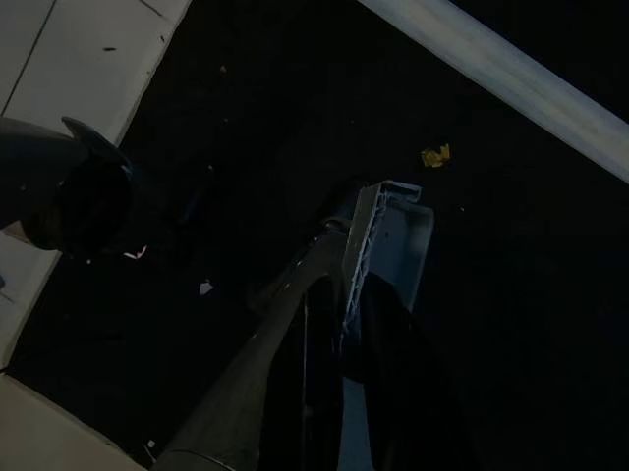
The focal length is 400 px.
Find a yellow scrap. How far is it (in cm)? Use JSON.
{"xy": [435, 154], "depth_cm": 61.1}
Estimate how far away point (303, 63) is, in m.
0.617
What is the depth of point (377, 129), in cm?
61.5
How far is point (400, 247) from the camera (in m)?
0.141
